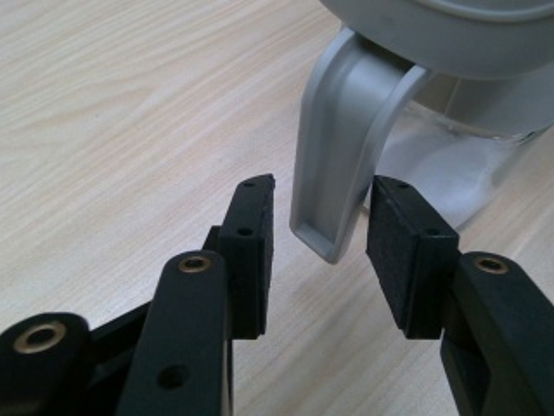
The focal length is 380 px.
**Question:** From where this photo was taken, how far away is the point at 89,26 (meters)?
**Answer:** 0.250 meters

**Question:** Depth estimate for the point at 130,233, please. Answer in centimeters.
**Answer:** 16.5 centimeters

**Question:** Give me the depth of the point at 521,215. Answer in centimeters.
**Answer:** 16.3 centimeters

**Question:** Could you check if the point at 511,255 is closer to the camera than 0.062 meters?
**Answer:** no

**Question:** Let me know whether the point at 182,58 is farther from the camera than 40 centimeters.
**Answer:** no

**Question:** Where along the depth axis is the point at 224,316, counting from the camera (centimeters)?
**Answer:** 6.2 centimeters

